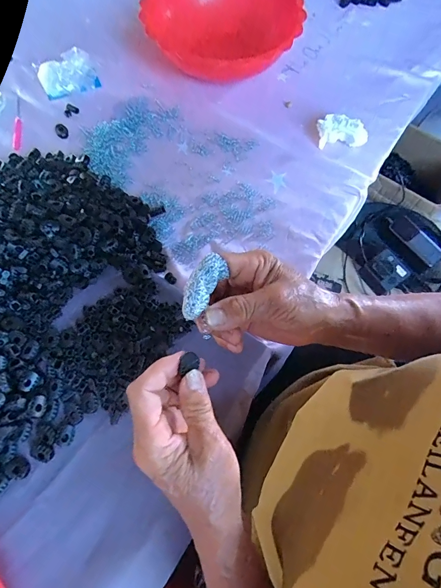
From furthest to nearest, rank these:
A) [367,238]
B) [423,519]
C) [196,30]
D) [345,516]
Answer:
[367,238], [196,30], [345,516], [423,519]

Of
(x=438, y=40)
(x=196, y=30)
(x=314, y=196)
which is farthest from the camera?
(x=438, y=40)

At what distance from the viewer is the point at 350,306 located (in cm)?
27.8

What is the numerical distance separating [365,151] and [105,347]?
1.505ft

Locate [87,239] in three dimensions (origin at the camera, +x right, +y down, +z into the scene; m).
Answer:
(-0.162, -0.067, 0.419)

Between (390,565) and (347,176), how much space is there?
0.455m

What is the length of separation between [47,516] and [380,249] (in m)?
0.791

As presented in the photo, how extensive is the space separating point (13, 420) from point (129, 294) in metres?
0.174

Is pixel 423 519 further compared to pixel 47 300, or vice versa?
pixel 47 300

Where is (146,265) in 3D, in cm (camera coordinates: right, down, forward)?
(-9.2, -3.5, 42.5)

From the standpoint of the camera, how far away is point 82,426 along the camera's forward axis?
14.05 inches

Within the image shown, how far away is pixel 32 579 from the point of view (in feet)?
0.995

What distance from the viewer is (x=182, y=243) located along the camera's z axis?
0.448 m

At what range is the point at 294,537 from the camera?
22.9 centimetres

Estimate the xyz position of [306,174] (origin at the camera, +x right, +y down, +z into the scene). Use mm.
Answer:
(124, -172, 494)

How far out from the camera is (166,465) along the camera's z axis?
8.41 inches

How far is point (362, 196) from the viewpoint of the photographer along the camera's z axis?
0.491 metres

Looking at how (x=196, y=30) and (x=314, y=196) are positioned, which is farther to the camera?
(x=196, y=30)

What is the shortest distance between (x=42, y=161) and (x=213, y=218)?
24.5cm

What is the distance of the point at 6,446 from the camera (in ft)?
1.130

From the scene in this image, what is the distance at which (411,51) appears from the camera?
1.987 feet

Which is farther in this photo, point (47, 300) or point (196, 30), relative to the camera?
point (196, 30)

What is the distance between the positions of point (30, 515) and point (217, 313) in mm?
276
